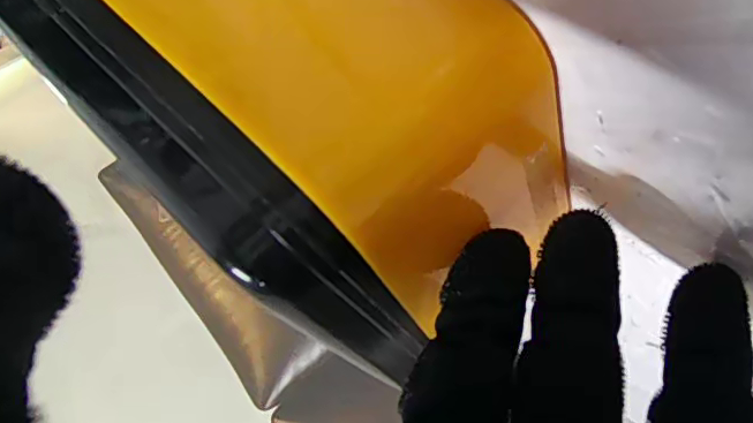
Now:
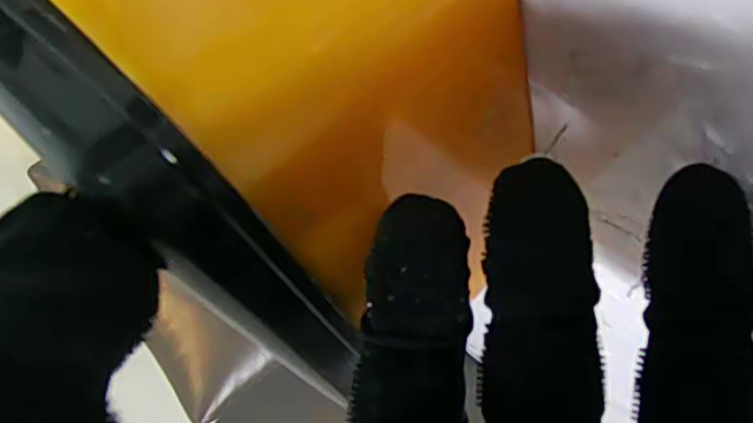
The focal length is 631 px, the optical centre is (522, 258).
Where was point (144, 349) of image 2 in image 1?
[211, 341]
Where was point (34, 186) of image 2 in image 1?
[106, 191]
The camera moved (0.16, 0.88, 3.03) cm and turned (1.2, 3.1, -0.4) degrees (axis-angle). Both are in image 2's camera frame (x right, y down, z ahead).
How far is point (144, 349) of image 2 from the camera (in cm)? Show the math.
Same point in image 1: (211, 341)
Lens distortion: small
Corrected for the turn = (211, 341) rotated by (-1.2, -3.1, 0.4) degrees = (166, 355)
Shift in x = 166 - 144 = 22 px
Pixels from centre = 166 - 522 = -356 px
Depth = (focal length · move right - pixels from centre · move ahead) / shift = (631 · 0.16 - (-356) · 3.03) / 22 = (100.96 - (-1078.68)) / 22 = 1179.64 / 22 = 53.6 cm
